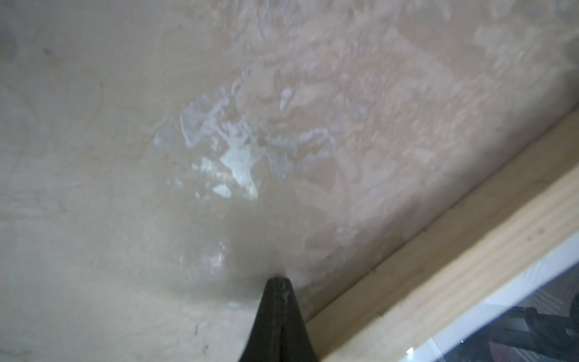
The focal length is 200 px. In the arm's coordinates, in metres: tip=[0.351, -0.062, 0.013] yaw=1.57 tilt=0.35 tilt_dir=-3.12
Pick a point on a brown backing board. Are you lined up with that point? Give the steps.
Brown backing board: pixel (497, 231)
Spot straight below the gripper: (277, 288)
Offset right in the image ≈ 0.077 m
Offset up in the image ≈ 0.035 m
Image right, in the arm's axes = (cos(yaw), sin(yaw)) = (cos(1.57), sin(1.57)) = (0.001, 1.000)
Image up, in the arm's axes = (-sin(yaw), cos(yaw)) = (-1.000, 0.001)
Move = offset right × image right + offset up × image up = 0.077 × (0.001, 1.000) + 0.035 × (-1.000, 0.001) = (-0.035, 0.077) m
Target = tip + move = (0.351, -0.062) + (-0.035, 0.077) = (0.316, 0.015) m
Distance to move = √((-0.035)² + 0.077²) = 0.085 m
Lined up (within 0.02 m)? 0.085 ≥ 0.02, so no
